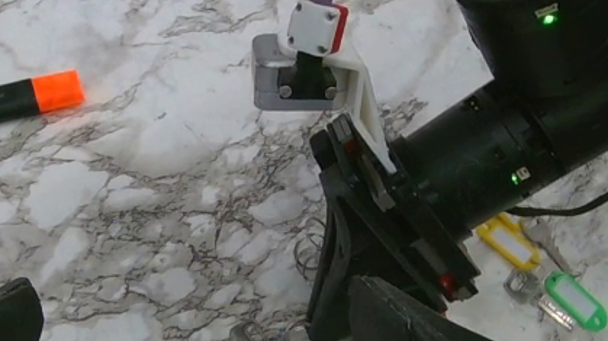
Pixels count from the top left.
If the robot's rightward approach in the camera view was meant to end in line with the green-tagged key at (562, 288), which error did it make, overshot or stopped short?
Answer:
Stopped short.
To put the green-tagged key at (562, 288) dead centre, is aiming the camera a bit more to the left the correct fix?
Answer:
No.
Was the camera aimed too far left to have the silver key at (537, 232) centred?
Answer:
Yes.
